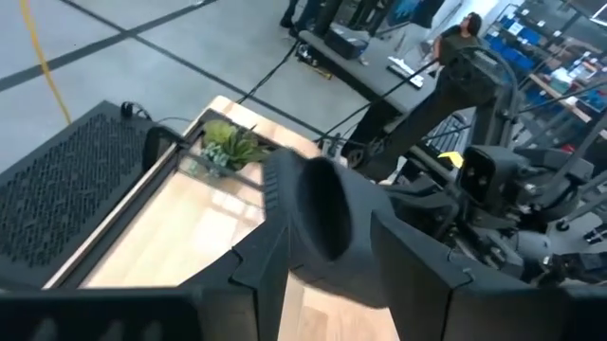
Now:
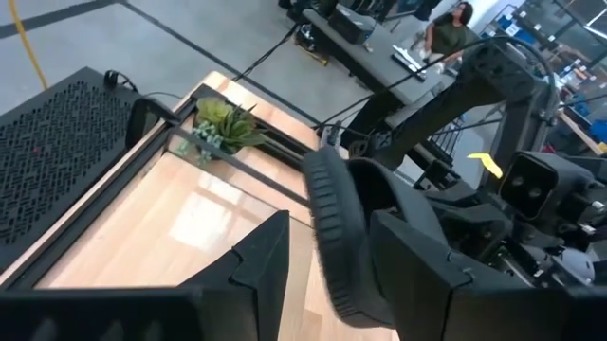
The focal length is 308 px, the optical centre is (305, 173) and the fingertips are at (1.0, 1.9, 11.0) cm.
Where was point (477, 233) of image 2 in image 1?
[432, 218]
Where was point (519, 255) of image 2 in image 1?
[468, 235]
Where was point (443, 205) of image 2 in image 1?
[403, 195]
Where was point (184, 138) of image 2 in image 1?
[194, 159]
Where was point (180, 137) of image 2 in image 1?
[190, 158]
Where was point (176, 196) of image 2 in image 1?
[187, 210]
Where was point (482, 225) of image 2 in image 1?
[434, 211]
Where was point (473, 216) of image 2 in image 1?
[427, 203]
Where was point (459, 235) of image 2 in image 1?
[419, 221]
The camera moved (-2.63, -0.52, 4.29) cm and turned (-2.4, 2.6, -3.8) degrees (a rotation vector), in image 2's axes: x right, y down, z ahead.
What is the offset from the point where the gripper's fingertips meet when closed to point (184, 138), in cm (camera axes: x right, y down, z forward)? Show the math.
Same point in image 1: (194, 159)
Lens distortion: small
With the camera's turn undone = (194, 159) rotated by (2.4, -2.6, 3.8) degrees = (179, 138)
Parallax in x = 179 - 184 = -5 px, too small to triangulate
Estimated depth ≈ 33.0 cm
Right of the camera = (x - centre x) * depth / focal length = (184 - 305) * 33.0 / 308 = -13.0 cm
Down from the camera = (y - centre y) * depth / focal length = (138 - 173) * 33.0 / 308 = -3.8 cm
From the fingertips = (right, down, depth) - fingertips = (-13.0, -3.8, 33.0) - (1.0, 1.9, 11.0) = (-14.0, -5.7, 22.0) cm
Would closing now pinch that exact spot? no
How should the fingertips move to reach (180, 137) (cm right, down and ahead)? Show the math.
Same point in image 1: (190, 158)
Lens distortion: small
With the camera's turn undone = (190, 158) rotated by (2.4, -2.6, 3.8) degrees = (175, 136)
Parallax in x = 175 - 180 = -5 px, too small to triangulate
Estimated depth ≈ 32.7 cm
Right of the camera = (x - centre x) * depth / focal length = (180 - 305) * 32.7 / 308 = -13.3 cm
Down from the camera = (y - centre y) * depth / focal length = (137 - 173) * 32.7 / 308 = -3.8 cm
From the fingertips = (right, down, depth) - fingertips = (-13.3, -3.8, 32.7) - (1.0, 1.9, 11.0) = (-14.3, -5.7, 21.7) cm
Would closing now pinch that exact spot? no
